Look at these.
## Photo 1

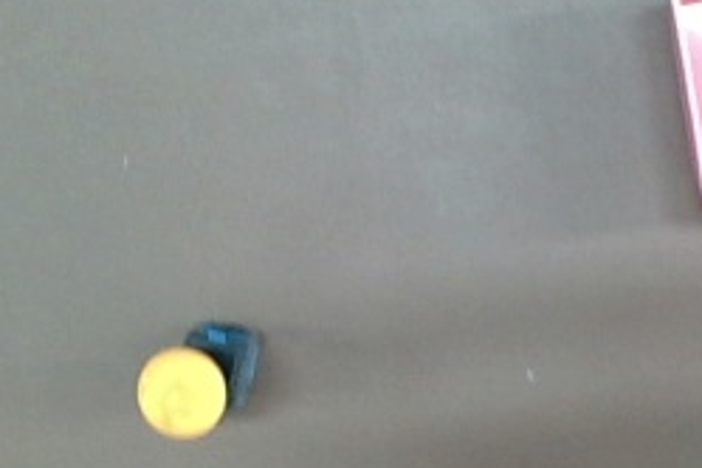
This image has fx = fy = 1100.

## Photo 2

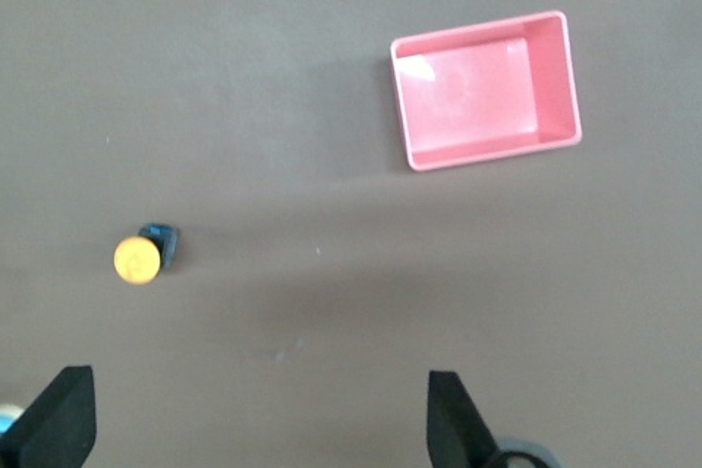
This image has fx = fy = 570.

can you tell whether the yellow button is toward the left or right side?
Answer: left
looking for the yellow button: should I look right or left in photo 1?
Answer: left
